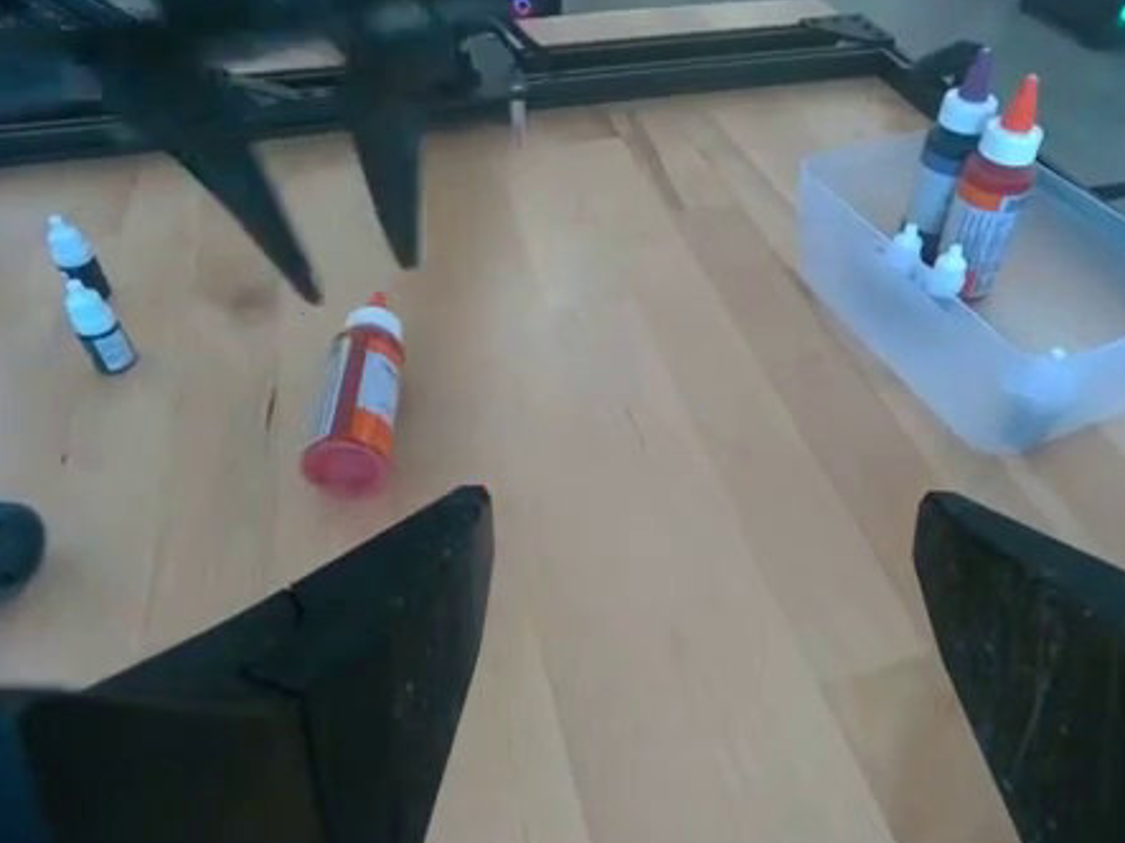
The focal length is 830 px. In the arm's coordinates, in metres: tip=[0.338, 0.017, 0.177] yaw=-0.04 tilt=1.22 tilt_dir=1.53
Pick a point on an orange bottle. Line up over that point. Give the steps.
Orange bottle: at (349, 402)
Where the gripper would land: below the image
Offset right in the image ≈ -0.131 m
Offset up in the image ≈ 0.192 m
Image right, in the arm's axes = (cos(yaw), sin(yaw)) = (cos(-0.04), sin(-0.04)) = (0.999, -0.040)
Image up, in the arm's axes = (-sin(yaw), cos(yaw)) = (0.040, 0.999)
Move = offset right · image right + offset up · image up = -0.131 · (0.999, -0.040) + 0.192 · (0.040, 0.999) = (-0.123, 0.197) m
New position = tip + move = (0.338, 0.017) + (-0.123, 0.197) = (0.215, 0.214) m
Length of the move = √((-0.123)² + 0.197²) = 0.232 m
Lined up already (within 0.02 m)? 0.232 ≥ 0.02, so no
